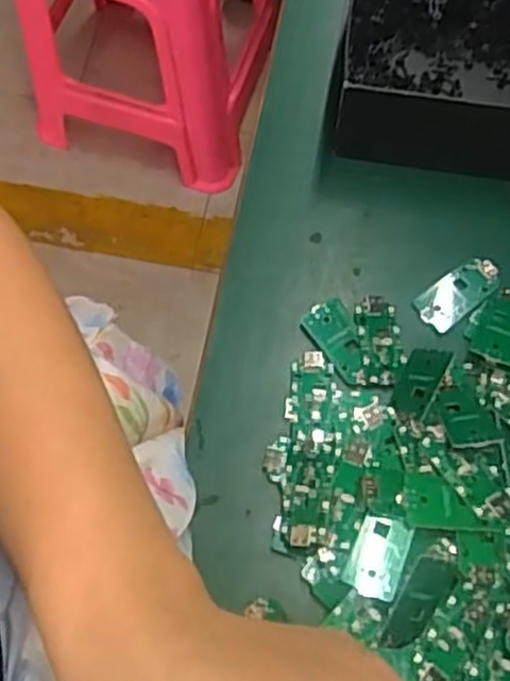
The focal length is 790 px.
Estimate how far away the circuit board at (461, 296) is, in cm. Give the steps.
Edges: (421, 322), (496, 265)
Real size ≈ 6.7 cm
Size in the image = √((496 - 421)² + (322 - 265)²) = 94 px
Depth = focal length · real size / size in the image = 790 · 6.7 / 94 = 56.3 cm
